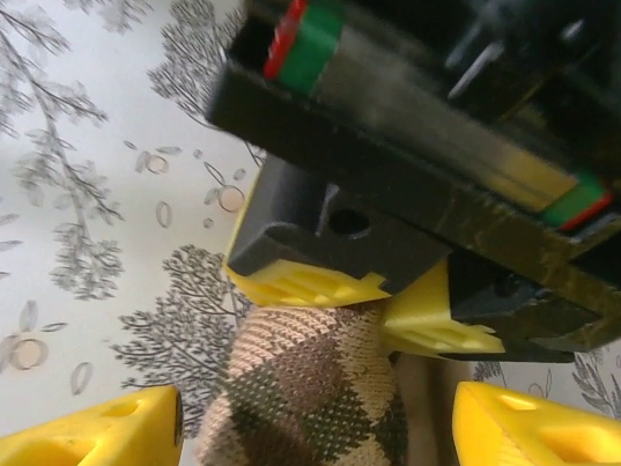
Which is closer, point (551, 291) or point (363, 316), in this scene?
point (551, 291)

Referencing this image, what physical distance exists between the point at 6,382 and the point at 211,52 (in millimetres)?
121

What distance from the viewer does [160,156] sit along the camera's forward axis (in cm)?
14.5

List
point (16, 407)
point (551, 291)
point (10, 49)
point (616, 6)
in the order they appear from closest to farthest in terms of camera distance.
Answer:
point (616, 6), point (551, 291), point (16, 407), point (10, 49)

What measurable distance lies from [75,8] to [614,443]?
180mm

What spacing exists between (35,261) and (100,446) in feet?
0.24

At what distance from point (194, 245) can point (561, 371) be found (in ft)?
0.53

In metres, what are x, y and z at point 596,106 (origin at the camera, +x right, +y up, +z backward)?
(0.028, 0.012, -0.044)

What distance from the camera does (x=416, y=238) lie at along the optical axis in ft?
0.20

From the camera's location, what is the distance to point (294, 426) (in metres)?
0.09

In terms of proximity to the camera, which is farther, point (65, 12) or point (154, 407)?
point (65, 12)

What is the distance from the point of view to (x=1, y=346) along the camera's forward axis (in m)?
0.11

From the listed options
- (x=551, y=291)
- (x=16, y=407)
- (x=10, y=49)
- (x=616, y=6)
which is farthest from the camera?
(x=10, y=49)

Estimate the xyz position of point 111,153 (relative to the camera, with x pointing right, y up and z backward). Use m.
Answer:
(-0.061, 0.025, -0.139)

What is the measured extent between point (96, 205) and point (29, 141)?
0.03 metres

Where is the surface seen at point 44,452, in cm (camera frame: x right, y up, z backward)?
(-4.2, -3.4, -7.0)

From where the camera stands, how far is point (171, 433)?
87mm

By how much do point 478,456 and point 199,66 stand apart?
145 mm

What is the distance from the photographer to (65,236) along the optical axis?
0.417 ft

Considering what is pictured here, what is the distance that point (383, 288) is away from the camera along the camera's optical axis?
2.91 inches

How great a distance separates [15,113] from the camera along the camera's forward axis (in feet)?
0.43

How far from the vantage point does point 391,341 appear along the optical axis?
0.351 feet

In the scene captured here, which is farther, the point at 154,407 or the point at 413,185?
the point at 154,407
